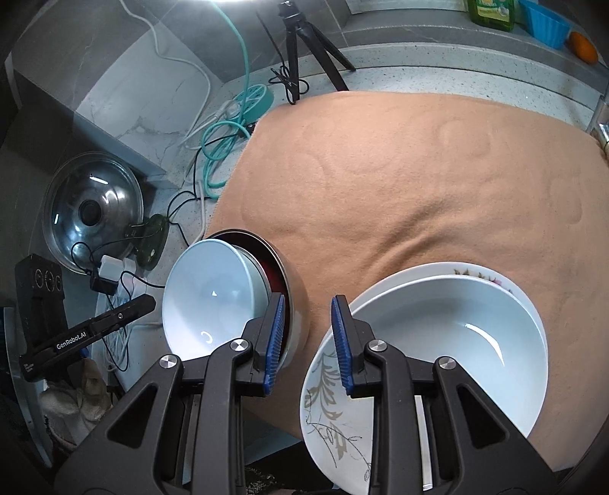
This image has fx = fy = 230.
How much depth separates point [318, 434] from point [125, 153] in meters? Round it. Just the number.
Answer: 0.25
Point [216, 176] — depth in meters? Round it. Just the number.
Answer: 0.41
Do you think point [446, 211] or point [292, 243] is closer to the camera?
Answer: point [446, 211]
If I'm looking through this camera, how far away is point [445, 142] in meters? Round it. Just the number.
Answer: 0.20
Guess how far point [338, 191] is from the lens. Give it in meters. Round it. Just the number.
Answer: 0.24
How far is it from point [318, 434] over to point [338, 191] in meters? Round it. Just the number.
Answer: 0.22
